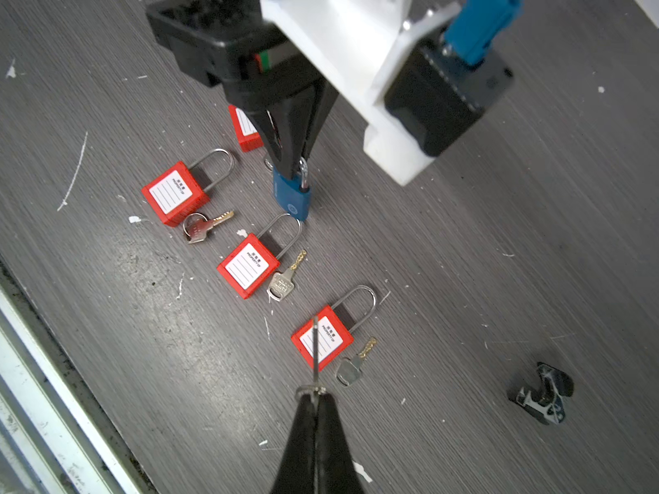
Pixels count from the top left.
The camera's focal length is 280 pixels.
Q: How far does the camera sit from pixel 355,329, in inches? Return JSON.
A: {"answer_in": 10.7}
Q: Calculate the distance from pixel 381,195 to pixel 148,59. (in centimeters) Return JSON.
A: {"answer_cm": 27.8}
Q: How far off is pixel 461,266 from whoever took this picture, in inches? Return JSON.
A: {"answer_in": 11.4}
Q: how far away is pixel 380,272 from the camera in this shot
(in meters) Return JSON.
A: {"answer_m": 0.281}
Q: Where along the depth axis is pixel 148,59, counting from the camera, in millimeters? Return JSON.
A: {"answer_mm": 283}
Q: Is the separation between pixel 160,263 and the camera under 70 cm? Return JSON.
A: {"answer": true}
